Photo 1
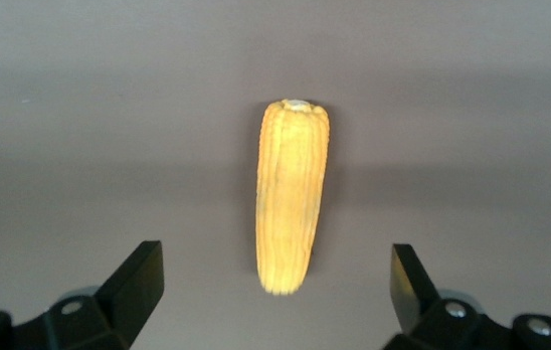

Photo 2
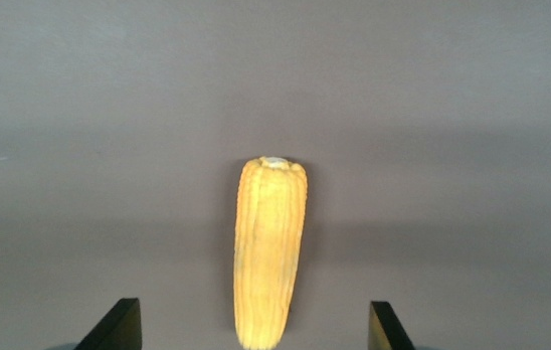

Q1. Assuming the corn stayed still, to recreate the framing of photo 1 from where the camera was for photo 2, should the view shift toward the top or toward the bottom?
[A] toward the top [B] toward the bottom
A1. [B]

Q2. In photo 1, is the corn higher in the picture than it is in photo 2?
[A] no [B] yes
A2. [B]

